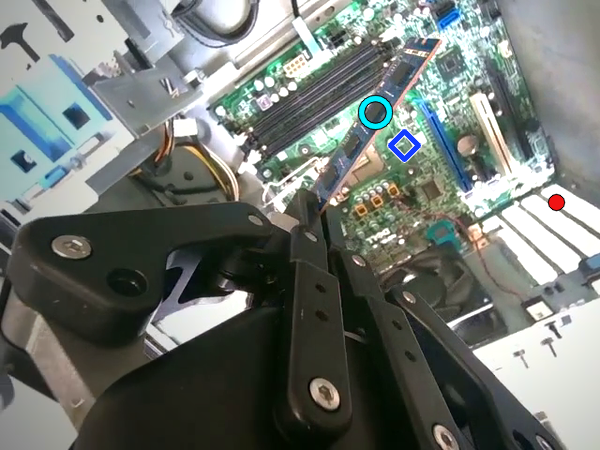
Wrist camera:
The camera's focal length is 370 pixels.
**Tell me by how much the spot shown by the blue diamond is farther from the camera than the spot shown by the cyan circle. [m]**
0.202 m

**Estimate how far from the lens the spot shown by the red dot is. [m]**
0.346 m

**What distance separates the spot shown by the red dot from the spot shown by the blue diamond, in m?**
0.153 m

